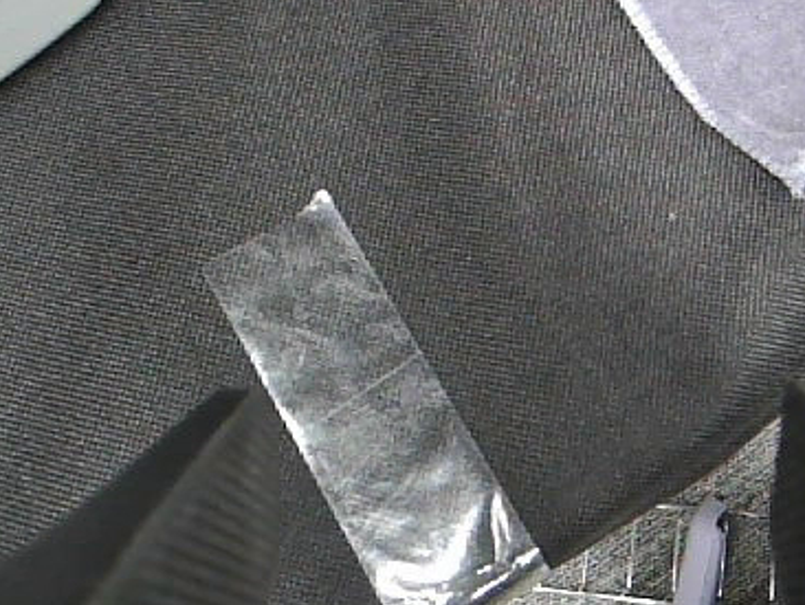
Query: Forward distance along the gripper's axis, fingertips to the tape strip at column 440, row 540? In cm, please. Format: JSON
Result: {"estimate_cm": 15.4}
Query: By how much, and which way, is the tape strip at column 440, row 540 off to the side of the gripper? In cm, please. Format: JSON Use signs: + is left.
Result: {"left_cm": 2.1}
